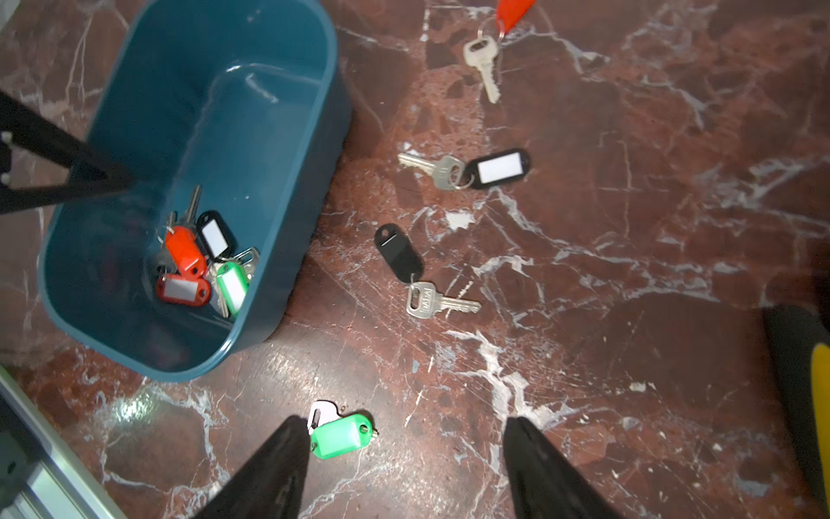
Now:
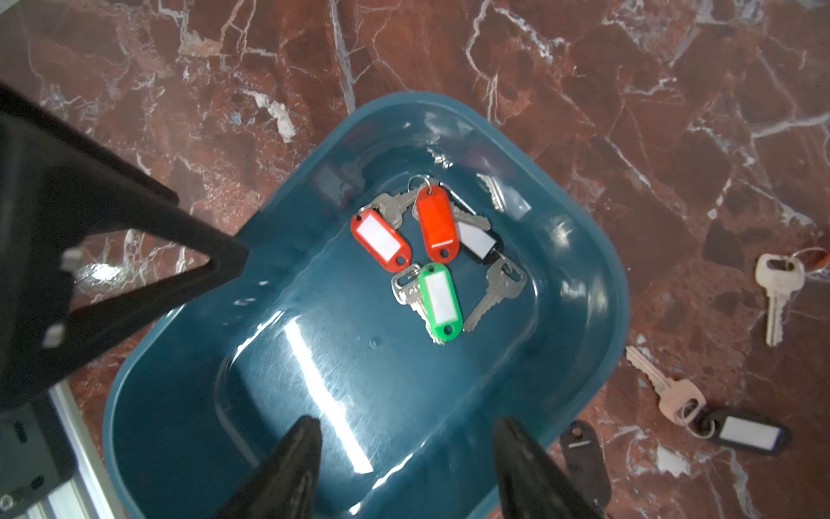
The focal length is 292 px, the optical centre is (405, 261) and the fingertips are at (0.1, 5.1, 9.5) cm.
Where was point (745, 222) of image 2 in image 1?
[447, 31]
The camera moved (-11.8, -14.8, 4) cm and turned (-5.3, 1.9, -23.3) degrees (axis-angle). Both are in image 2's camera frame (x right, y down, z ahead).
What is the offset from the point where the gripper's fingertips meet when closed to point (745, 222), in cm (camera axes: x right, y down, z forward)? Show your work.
In image 1: (447, 31)
Lens distortion: small
Corrected for the turn = (447, 31) rotated by (5.3, -1.9, 23.3) degrees = (539, 24)
Disparity in x = 539 - 745 = -206 px
Pixels from centre = 539 - 405 = 134 px
Depth = (focal length * move right - pixels from centre * move ahead) / disparity = (292 * (-11.8) - 134 * 4) / (-206) = (-3445.6 - 536) / (-206) = -3981.6 / (-206) = 19.3 cm
Right of the camera: about 22.6 cm
Down from the camera: about -2.4 cm
Offset = (right, down, depth) - fingertips = (22.6, -2.4, 19.3) - (0.1, 5.1, 9.5) = (22.5, -7.5, 9.8) cm
Would the fingertips close on that exact spot? no
